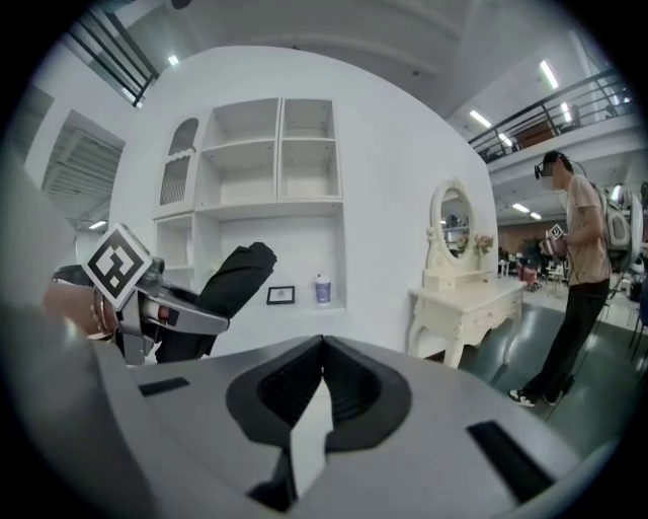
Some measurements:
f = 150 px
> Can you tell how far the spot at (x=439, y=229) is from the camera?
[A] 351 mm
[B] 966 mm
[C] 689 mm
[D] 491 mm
[B]
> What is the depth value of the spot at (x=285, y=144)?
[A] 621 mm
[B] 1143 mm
[A]
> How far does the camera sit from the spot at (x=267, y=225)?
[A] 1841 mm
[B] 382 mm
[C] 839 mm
[C]
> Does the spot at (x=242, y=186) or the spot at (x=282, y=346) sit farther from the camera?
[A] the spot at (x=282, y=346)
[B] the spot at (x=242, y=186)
[B]
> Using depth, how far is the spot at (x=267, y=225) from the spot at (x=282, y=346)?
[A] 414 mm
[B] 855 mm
[B]
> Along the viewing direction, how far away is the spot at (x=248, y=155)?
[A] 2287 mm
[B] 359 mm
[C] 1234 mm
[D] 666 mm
[D]
